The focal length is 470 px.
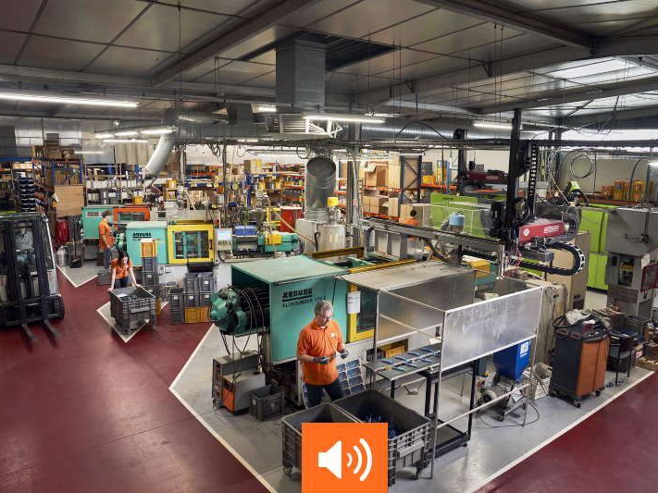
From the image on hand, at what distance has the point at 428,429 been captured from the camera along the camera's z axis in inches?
191

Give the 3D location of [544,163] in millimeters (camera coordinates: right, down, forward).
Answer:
(5982, -2309, 12798)

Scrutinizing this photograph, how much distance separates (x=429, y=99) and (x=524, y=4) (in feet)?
24.3

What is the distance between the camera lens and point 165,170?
2129cm

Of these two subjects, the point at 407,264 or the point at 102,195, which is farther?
the point at 102,195

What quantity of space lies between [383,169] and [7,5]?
12412 mm

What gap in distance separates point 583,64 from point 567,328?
15.7ft

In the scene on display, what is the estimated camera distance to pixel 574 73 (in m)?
9.01

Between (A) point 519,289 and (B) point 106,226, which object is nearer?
(A) point 519,289

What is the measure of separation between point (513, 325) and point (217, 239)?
7784 millimetres

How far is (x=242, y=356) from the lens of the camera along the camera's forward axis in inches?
257

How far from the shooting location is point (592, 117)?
54.1 feet

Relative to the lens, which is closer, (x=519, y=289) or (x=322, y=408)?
(x=322, y=408)

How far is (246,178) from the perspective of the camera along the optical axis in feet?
64.5

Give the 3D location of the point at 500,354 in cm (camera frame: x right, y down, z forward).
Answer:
(229, 145, 619)

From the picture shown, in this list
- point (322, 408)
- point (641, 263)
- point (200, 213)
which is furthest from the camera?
point (200, 213)

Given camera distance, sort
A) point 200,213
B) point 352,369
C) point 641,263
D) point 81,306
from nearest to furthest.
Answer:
point 352,369 → point 641,263 → point 81,306 → point 200,213

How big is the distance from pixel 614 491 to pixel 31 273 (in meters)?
10.1

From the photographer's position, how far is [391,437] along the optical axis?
4.95m

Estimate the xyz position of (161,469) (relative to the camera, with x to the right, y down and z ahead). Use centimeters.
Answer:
(-180, 241, 512)

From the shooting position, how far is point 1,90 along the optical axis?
5.87 m

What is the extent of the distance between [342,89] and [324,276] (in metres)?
6.76

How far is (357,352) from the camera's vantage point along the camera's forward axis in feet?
21.1
